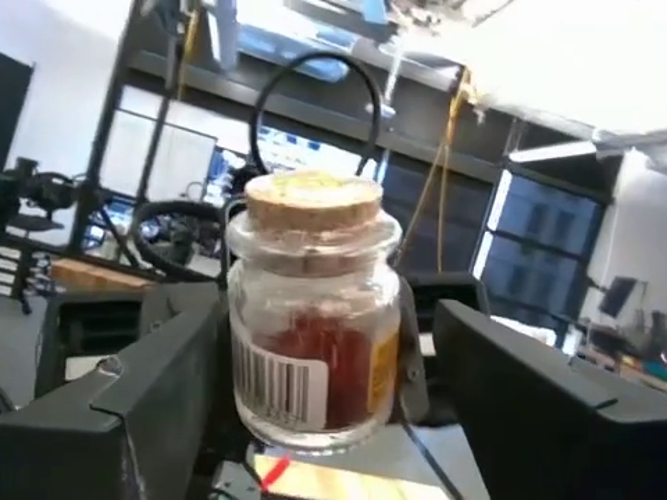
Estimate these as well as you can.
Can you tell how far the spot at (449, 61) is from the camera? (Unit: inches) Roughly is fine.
149 in
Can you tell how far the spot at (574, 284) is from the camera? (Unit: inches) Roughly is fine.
169 in
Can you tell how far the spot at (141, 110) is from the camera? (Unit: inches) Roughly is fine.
129 in
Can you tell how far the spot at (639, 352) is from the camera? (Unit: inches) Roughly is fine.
140 in
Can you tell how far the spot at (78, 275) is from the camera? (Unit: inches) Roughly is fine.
56 in
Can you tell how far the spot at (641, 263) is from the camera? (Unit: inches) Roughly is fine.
156 in
